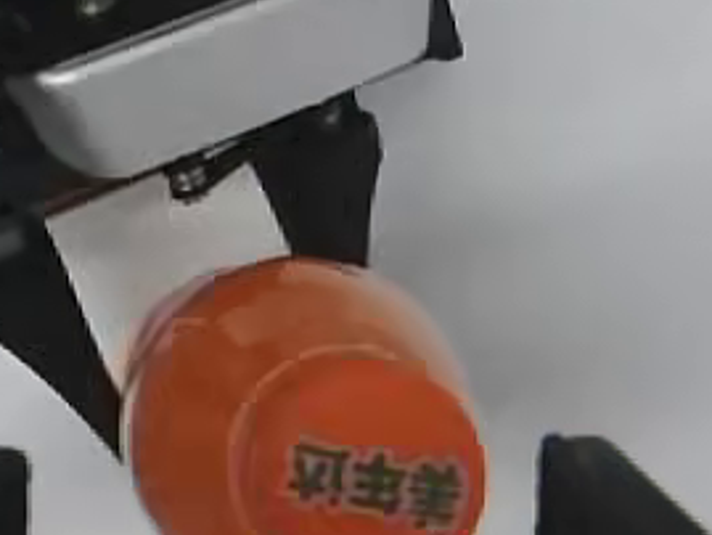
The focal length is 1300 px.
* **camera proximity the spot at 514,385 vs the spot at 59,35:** spot at 59,35
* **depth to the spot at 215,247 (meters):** 0.40
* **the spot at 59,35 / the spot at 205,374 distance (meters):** 0.06
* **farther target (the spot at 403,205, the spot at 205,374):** spot at 403,205
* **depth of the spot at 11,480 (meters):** 0.11
